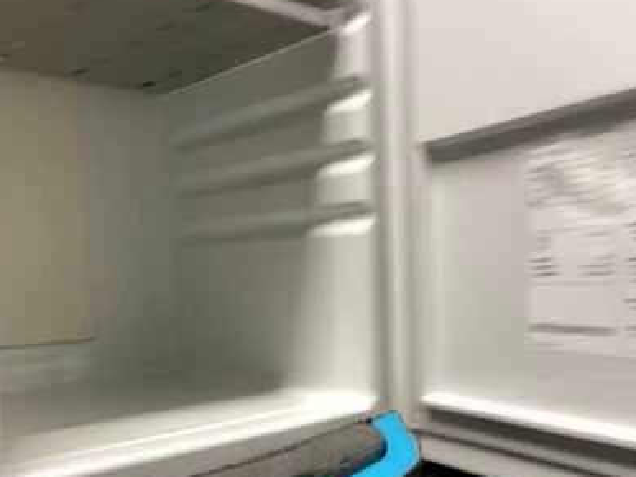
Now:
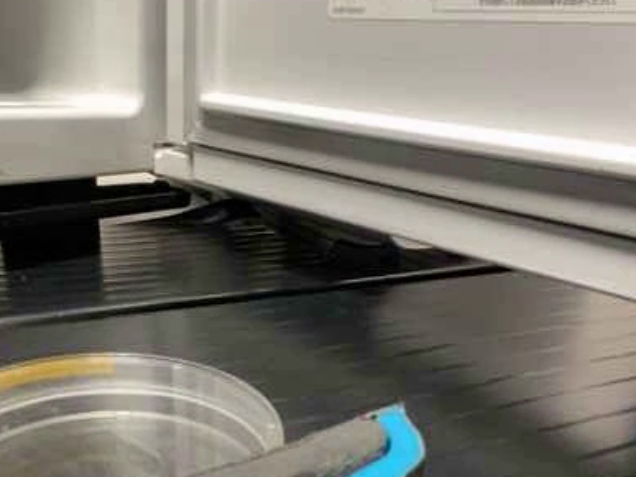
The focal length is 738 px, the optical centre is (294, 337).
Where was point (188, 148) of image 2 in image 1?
[412, 436]
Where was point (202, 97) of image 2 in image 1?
[423, 398]
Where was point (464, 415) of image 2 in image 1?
out of view
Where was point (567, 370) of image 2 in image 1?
out of view
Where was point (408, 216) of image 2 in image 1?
out of view
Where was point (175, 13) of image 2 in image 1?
[397, 338]
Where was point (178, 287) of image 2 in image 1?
out of view
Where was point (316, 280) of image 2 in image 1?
out of view
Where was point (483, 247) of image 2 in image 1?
out of view
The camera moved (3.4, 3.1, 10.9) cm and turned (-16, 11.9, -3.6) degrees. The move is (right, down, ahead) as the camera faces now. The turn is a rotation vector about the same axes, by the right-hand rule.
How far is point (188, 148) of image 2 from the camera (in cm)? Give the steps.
Match in image 1: (412, 436)
Lens distortion: small
With the camera's turn undone = (412, 436) rotated by (16, -11.9, 3.6) degrees = (257, 230)
Disparity in y = 230 - 148 = 82 px
Pixels from centre = 230 - 337 = -107 px
Depth = (focal length * move down - pixels from centre * move ahead) / disparity = (738 * 3.1 - (-107) * 10.9) / 82 = (2287.8 - (-1166.3)) / 82 = 3454.1 / 82 = 42.1 cm
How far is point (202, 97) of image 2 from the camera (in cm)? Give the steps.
Match in image 1: (423, 398)
Lens distortion: small
With the camera's turn undone = (423, 398) rotated by (16, -11.9, 3.6) degrees = (271, 193)
Disparity in y = 193 - 97 = 96 px
Pixels from centre = 193 - 337 = -144 px
Depth = (focal length * move down - pixels from centre * move ahead) / disparity = (738 * 3.1 - (-144) * 10.9) / 96 = (2287.8 - (-1569.6)) / 96 = 3857.4 / 96 = 40.2 cm
